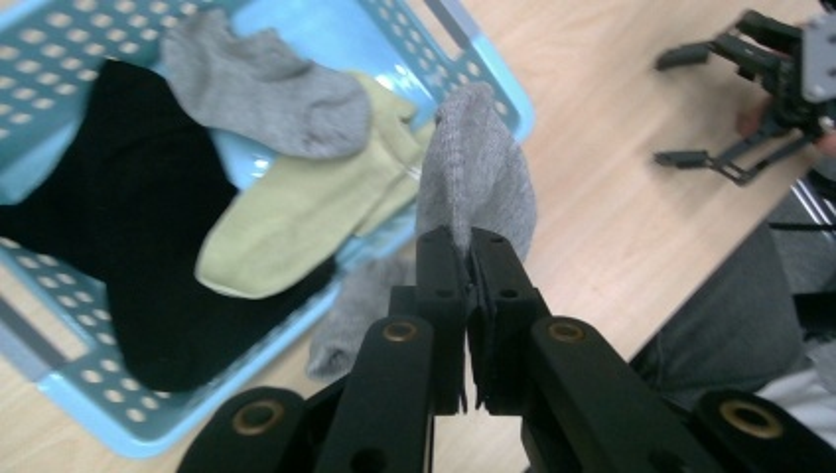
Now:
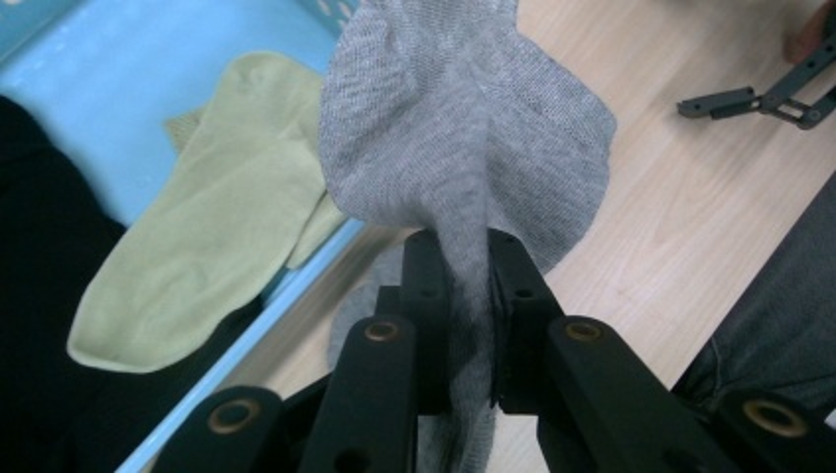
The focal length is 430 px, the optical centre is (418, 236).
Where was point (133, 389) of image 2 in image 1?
[237, 311]
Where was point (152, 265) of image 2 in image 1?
[257, 222]
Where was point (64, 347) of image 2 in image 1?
[192, 274]
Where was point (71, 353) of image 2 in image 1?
[198, 279]
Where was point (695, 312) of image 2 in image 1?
[647, 311]
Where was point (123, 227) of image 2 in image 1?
[237, 190]
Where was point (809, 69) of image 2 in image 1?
[745, 144]
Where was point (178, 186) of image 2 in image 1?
[283, 165]
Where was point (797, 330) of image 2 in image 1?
[723, 341]
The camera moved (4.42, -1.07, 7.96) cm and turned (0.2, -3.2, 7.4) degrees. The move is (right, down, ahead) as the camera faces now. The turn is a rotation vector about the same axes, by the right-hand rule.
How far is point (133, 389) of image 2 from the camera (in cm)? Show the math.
Match in image 1: (237, 311)
Lens distortion: small
With the camera's turn undone = (237, 311) rotated by (-0.2, 3.2, -7.4) degrees = (275, 332)
Shift in x = 275 - 133 = 142 px
Pixels from centre = 275 - 418 = -143 px
Depth = (focal length * move right - pixels from centre * move ahead) / shift = (430 * 4.42 - (-143) * 7.96) / 142 = (1900.6 - (-1138.28)) / 142 = 3038.88 / 142 = 21.4 cm
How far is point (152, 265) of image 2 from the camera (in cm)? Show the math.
Match in image 1: (257, 222)
Lens distortion: small
With the camera's turn undone = (257, 222) rotated by (-0.2, 3.2, -7.4) degrees = (283, 243)
Shift in x = 283 - 152 = 131 px
Pixels from centre = 283 - 418 = -135 px
Depth = (focal length * move right - pixels from centre * move ahead) / shift = (430 * 4.42 - (-135) * 7.96) / 131 = (1900.6 - (-1074.6)) / 131 = 2975.2 / 131 = 22.7 cm
